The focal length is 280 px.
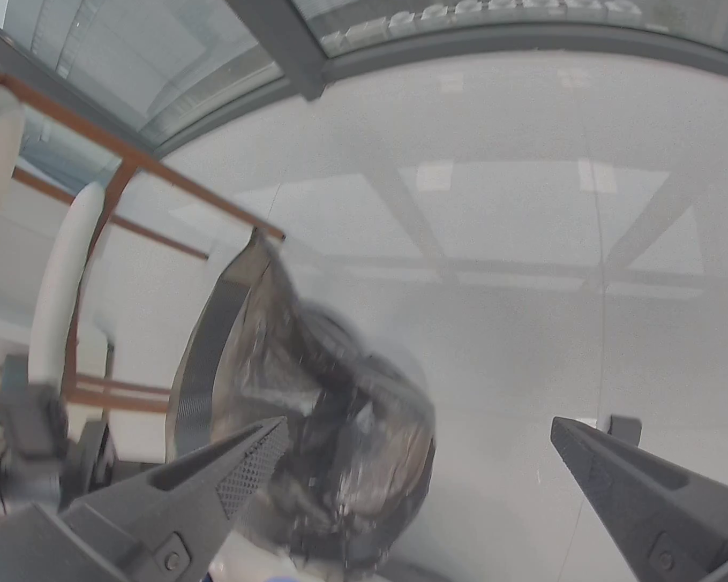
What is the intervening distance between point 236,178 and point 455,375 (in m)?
0.975

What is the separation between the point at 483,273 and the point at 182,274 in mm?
1009

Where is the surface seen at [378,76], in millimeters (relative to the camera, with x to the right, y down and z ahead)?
(20, -688, 761)

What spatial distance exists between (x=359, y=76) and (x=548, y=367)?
1011 mm

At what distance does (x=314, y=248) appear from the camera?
0.664 meters

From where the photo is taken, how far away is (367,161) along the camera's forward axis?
658 millimetres

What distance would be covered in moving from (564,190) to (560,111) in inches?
8.97

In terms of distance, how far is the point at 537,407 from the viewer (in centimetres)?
35.2

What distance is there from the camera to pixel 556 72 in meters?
0.475

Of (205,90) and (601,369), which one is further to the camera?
(205,90)

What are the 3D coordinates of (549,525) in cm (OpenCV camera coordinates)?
(26.4, 36.4, 28.1)

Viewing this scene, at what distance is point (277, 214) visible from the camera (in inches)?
30.45

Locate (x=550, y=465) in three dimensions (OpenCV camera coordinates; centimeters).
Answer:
(27.0, 26.8, 31.5)

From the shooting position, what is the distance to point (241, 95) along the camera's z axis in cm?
109.3

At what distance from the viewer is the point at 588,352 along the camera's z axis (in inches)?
13.11

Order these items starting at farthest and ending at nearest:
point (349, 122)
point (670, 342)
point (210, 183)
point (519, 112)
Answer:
point (210, 183), point (349, 122), point (519, 112), point (670, 342)

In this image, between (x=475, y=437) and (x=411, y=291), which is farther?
(x=411, y=291)

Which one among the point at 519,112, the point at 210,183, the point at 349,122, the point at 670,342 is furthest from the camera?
the point at 210,183

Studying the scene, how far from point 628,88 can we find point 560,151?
30.5cm

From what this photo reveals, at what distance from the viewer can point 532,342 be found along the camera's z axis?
0.381m

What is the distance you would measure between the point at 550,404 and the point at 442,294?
257mm

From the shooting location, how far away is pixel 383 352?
50.7cm
